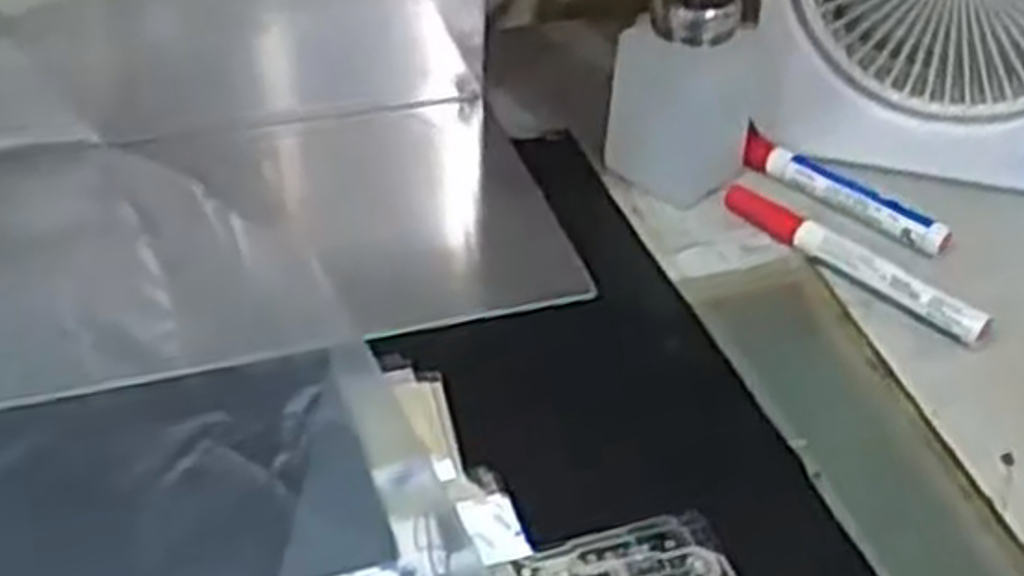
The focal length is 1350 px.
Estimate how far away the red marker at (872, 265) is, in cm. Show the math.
Edges: (724, 192), (985, 336)
Actual span across the line of sight ≈ 13.7 cm
Apparent span = √((985 − 724)² + (336 − 192)²) = 298 px
Distance from the camera = focal length × actual span / apparent span = 1350 × 13.7 / 298 = 62.1 cm
